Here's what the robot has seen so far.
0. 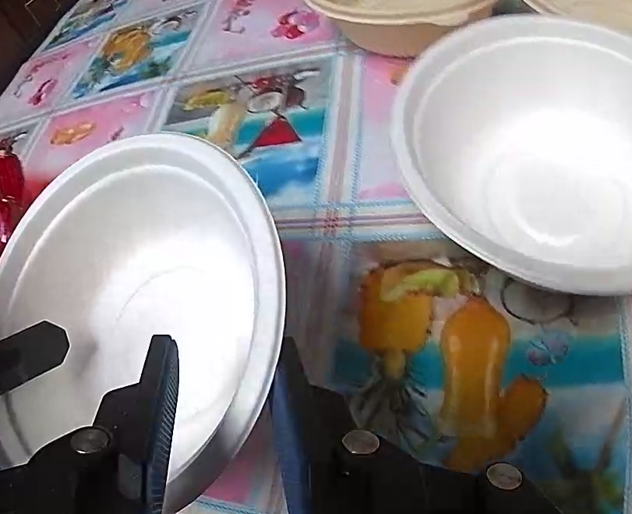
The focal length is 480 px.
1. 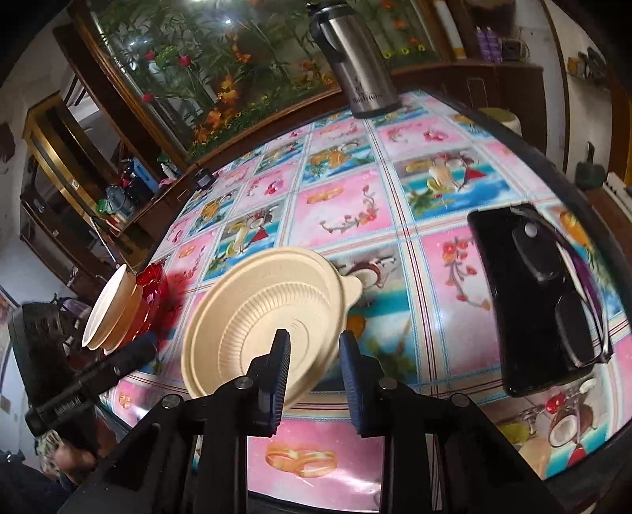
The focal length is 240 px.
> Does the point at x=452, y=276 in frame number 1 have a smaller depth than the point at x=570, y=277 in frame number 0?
no
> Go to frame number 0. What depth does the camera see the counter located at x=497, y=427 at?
about 6.5 in
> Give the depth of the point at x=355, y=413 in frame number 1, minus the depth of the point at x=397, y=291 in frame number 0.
-5.4 in
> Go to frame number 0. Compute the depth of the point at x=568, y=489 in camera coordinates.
about 5.7 in
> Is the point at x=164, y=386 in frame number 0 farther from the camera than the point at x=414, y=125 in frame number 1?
no
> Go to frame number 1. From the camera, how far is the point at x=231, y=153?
about 52.2 in
